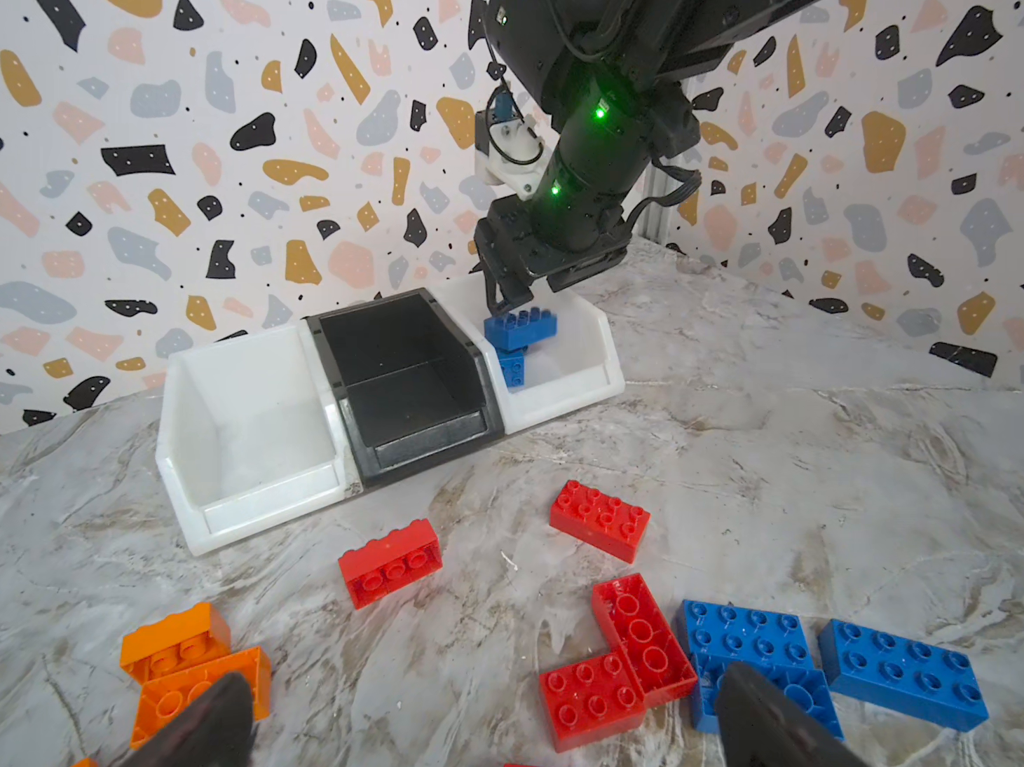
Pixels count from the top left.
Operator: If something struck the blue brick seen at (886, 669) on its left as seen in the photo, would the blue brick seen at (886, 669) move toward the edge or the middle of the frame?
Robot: the edge
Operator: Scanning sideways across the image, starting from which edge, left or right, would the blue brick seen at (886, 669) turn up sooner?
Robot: right
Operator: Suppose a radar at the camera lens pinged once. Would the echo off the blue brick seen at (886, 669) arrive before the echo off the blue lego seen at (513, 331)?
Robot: yes
